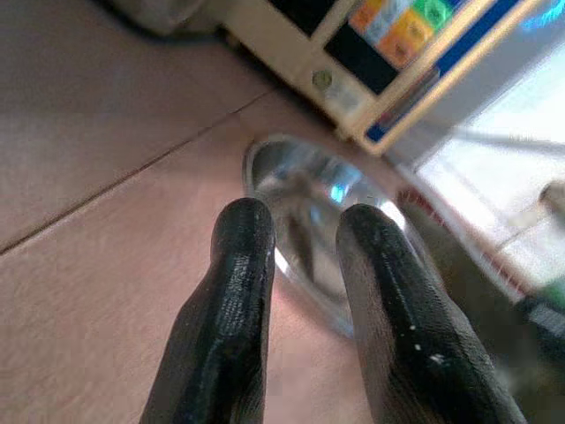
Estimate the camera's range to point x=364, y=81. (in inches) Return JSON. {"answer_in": 13.1}
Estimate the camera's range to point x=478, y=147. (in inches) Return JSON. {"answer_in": 19.7}
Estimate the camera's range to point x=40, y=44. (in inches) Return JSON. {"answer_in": 7.5}
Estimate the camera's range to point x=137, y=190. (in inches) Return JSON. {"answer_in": 6.6}
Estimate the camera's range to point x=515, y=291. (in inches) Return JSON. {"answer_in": 19.4}
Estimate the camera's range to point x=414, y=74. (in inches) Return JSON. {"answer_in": 12.8}
